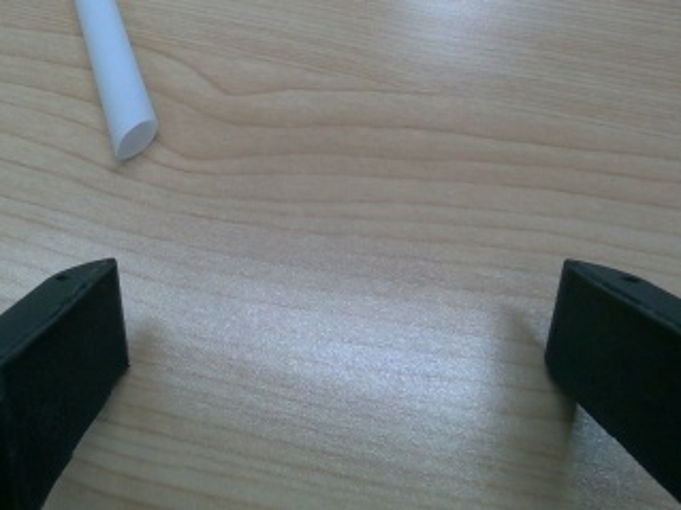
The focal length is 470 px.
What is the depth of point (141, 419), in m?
0.093
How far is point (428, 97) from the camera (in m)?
0.134
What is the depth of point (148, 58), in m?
0.141
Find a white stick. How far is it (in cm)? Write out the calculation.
Pixel: (122, 97)
Endpoints: (97, 79), (136, 69)
Size in the image = √((136 − 97)² + (79 − 69)²) = 40 px
Actual size ≈ 1.1 cm
Depth = focal length × actual size / size in the image = 470 × 1.1 / 40 = 12.9 cm
